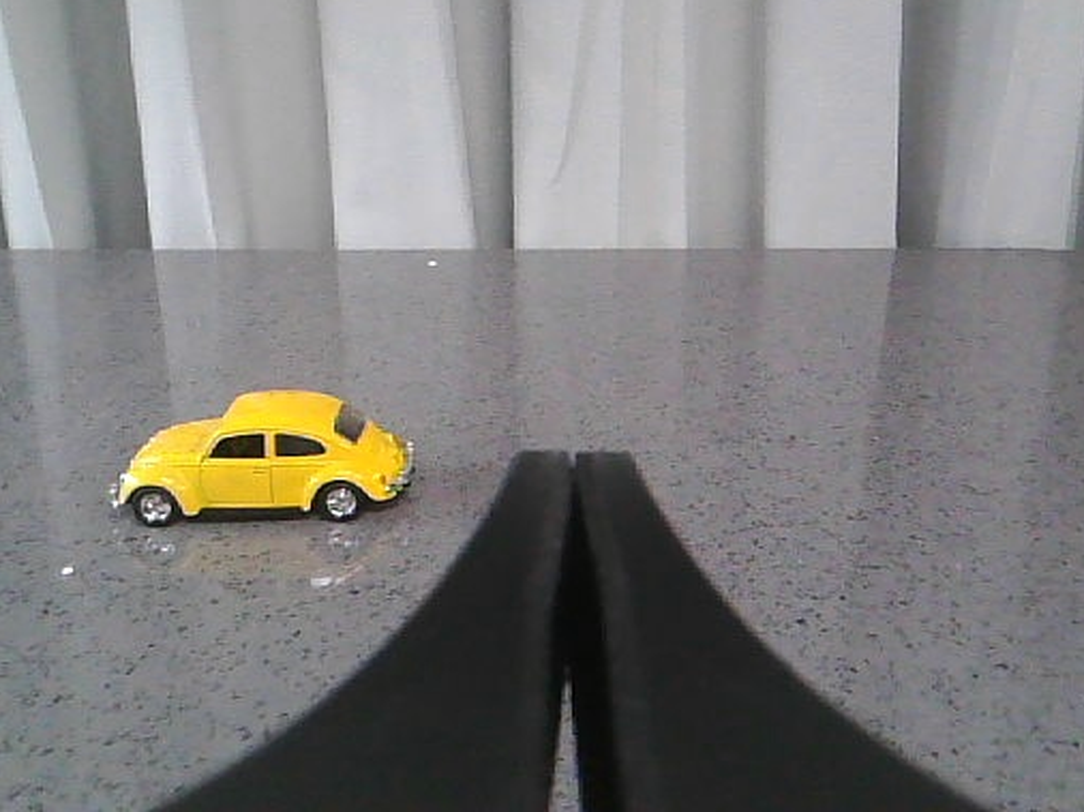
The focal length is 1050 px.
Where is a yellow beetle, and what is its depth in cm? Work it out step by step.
Position in the image: (285, 448)
Opposite edges: (132, 461), (413, 451)
Size in pixels = √((413 - 132)² + (461 - 451)²) = 281 px
True size ≈ 10.5 cm
Distance from the camera = focal length · true size / size in pixels = 1050 · 10.5 / 281 = 39.2 cm
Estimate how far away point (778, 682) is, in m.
0.072
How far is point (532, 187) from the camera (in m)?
0.753
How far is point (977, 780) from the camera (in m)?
0.274
